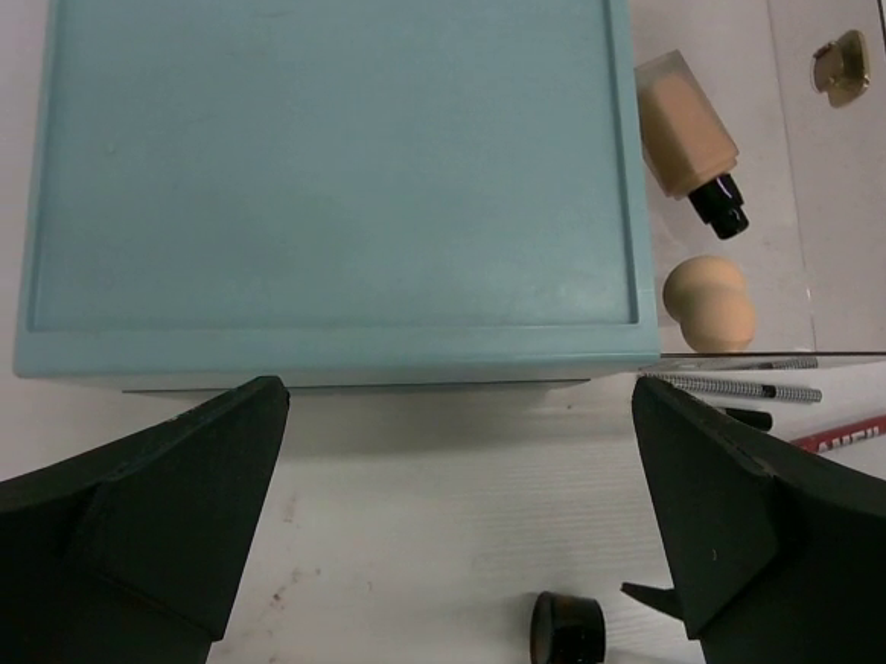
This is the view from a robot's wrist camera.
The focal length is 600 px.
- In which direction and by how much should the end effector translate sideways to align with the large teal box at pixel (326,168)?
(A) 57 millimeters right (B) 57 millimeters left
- (B)
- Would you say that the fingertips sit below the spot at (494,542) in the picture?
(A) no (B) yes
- (A)
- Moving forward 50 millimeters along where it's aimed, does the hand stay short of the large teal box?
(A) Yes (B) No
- (A)
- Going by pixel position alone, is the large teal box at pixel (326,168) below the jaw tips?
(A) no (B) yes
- (A)
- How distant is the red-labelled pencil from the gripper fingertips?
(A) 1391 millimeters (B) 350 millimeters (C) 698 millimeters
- (B)
